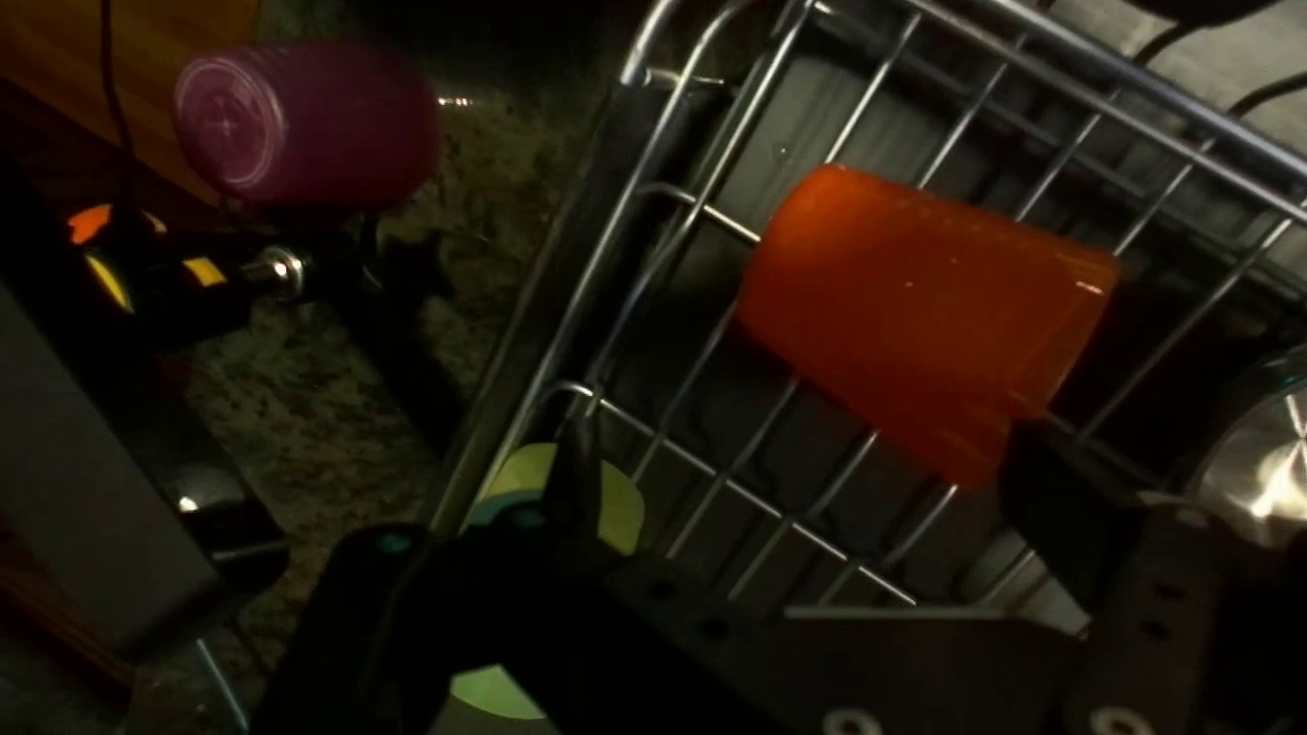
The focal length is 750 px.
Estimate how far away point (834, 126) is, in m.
0.267
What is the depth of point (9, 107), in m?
1.412
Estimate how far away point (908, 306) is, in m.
0.200
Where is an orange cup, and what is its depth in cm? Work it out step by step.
Pixel: (923, 302)
Edges: (774, 217), (1059, 385)
Span in the image = √((1059 - 774)² + (385 - 217)²) = 331 px
True span ≈ 8.6 cm
Depth = focal length · true span / span in the image = 750 · 8.6 / 331 = 19.5 cm
